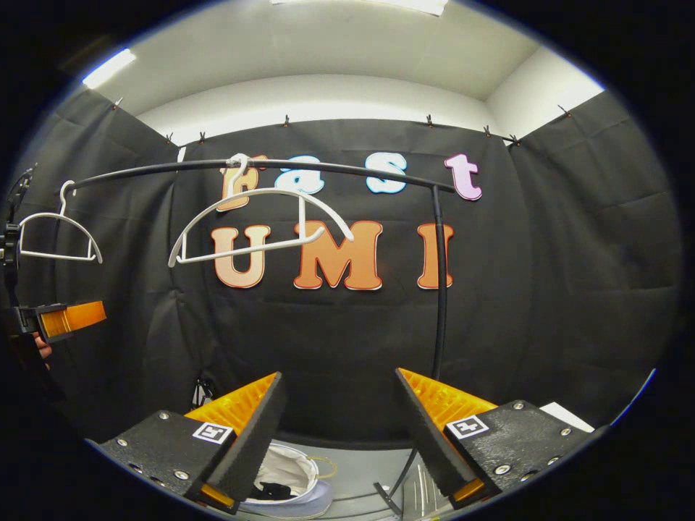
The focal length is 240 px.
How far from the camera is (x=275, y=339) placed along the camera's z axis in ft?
3.21

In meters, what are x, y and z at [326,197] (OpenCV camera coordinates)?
(-0.091, -0.328, 1.017)

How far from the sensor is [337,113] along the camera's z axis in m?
1.14

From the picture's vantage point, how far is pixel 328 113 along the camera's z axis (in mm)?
1135

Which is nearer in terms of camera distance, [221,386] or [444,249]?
[444,249]

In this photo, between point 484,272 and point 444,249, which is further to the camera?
point 484,272

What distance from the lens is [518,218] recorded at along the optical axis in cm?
89.0

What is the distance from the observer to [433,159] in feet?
3.06

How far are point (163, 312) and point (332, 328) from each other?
0.88 meters

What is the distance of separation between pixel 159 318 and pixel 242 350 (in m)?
0.49

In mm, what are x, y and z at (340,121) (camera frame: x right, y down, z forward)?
(-23, -805, 982)

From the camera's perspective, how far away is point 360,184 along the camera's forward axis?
0.99 metres

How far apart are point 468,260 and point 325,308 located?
66.6 cm

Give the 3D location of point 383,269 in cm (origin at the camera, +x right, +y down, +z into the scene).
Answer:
(15.1, 4.3, 95.9)

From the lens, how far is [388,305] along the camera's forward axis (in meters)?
0.94

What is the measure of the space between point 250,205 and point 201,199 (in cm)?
27.9

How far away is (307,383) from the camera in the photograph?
93.5cm

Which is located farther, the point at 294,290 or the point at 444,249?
the point at 294,290

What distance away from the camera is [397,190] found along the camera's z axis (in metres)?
0.96

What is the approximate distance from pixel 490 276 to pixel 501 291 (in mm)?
106

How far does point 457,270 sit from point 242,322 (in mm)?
1029
